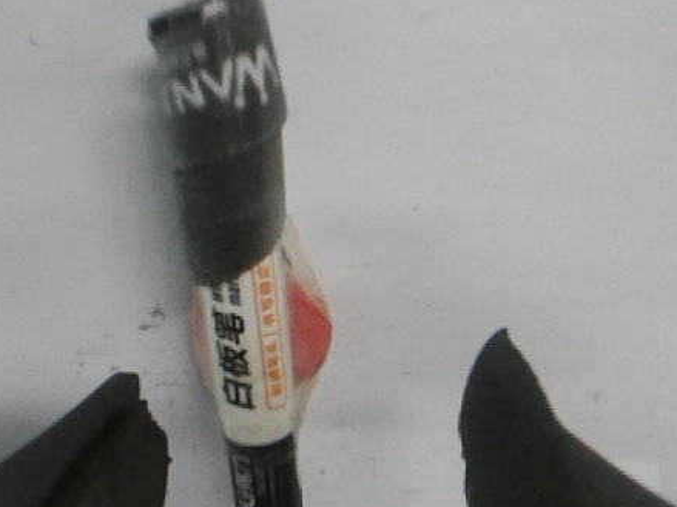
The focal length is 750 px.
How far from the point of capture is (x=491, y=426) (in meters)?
0.107

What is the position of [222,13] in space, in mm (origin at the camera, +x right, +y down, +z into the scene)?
(-18, -37, 117)

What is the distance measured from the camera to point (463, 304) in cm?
16.7

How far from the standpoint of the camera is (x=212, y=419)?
180mm

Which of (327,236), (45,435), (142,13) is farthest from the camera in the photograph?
(327,236)

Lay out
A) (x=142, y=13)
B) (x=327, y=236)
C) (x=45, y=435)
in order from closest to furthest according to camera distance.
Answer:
(x=45, y=435) < (x=142, y=13) < (x=327, y=236)

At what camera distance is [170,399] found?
177 millimetres

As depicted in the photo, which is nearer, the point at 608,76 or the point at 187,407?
the point at 608,76

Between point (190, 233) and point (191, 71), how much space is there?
30mm

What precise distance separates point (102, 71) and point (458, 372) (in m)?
0.100

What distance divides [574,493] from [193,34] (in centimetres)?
8.4

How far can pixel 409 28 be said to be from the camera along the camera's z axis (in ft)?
0.466

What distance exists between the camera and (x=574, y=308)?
0.550ft

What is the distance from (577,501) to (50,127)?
11.9 cm

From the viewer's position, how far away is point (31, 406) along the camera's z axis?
0.178 meters

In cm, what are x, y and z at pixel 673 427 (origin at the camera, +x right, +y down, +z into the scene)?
(7.8, 4.1, 18.1)

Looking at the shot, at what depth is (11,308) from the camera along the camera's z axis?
167mm

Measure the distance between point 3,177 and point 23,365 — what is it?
46 mm

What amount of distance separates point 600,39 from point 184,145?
80 millimetres

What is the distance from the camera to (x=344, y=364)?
0.570ft

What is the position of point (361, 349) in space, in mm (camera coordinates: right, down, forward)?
(5, 22, 172)

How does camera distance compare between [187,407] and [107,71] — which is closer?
[107,71]
